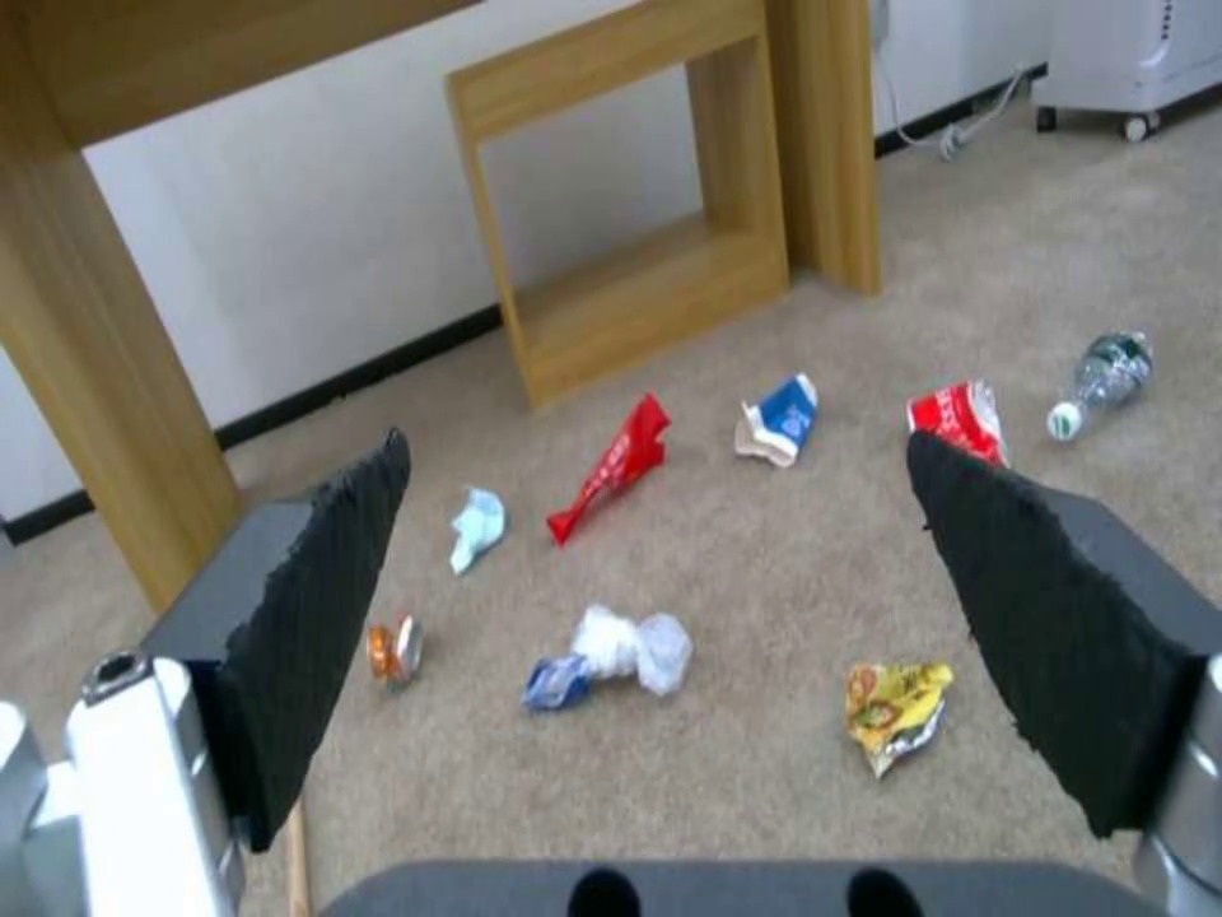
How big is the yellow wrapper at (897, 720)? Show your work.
Physical size ≈ 7.7 cm
Opposite edges: (845, 720), (938, 720)
Size in pixels = 938 - 845 = 93 px
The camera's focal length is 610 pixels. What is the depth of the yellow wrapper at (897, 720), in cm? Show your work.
Distance from the camera = focal length * physical size / size in pixels = 610 * 7.7 / 93 = 50.5 cm
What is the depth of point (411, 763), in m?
0.665
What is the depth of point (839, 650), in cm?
62.1
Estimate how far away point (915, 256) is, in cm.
124.2
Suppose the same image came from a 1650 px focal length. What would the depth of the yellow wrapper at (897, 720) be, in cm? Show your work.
Distance from the camera = focal length * physical size / size in pixels = 1650 * 7.7 / 93 = 136.6 cm
